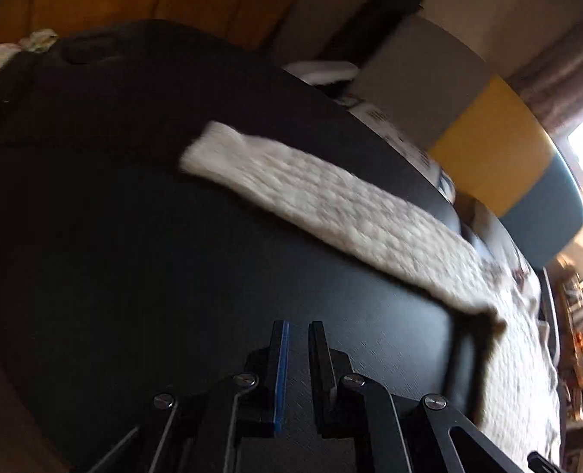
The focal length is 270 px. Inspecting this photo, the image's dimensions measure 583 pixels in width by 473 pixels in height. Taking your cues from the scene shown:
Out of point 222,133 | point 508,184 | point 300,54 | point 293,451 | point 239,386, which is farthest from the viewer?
point 300,54

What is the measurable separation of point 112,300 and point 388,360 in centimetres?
21.2

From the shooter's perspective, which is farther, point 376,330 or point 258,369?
point 376,330

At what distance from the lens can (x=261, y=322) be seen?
171 millimetres

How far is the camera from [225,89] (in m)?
0.323

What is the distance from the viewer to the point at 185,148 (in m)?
0.229

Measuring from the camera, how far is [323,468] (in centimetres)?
12.6

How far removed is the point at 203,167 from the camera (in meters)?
0.216

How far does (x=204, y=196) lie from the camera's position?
8.20 inches

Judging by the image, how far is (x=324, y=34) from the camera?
910 mm

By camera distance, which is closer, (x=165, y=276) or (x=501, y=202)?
(x=165, y=276)

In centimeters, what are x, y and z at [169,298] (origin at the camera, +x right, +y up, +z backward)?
(-7.8, -3.8, -15.3)

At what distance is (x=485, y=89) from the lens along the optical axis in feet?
2.084

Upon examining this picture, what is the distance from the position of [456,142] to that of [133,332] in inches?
39.61

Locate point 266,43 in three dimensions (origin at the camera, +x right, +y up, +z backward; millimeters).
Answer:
(-132, 986, -1085)

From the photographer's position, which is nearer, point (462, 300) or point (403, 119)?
point (462, 300)

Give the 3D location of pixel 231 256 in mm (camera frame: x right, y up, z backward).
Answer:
(-43, -14, -189)

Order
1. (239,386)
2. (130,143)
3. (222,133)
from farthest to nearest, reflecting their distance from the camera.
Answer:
(222,133), (130,143), (239,386)

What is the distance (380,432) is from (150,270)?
15.9 cm

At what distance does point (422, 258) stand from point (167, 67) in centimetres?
42.8

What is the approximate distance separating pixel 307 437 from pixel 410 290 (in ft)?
0.586

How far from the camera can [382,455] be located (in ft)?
0.136

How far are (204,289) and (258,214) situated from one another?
82 millimetres
